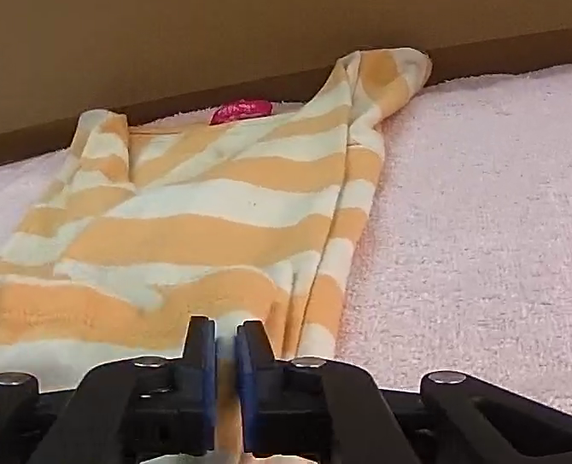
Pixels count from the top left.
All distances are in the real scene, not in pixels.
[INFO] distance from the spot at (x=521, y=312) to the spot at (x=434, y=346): 3.6 centimetres
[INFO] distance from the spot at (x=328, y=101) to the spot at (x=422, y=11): 9.7 centimetres
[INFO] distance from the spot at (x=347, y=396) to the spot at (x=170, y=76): 39.3 centimetres
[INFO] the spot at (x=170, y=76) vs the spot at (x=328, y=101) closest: the spot at (x=328, y=101)
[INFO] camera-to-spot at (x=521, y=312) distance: 23.2 centimetres
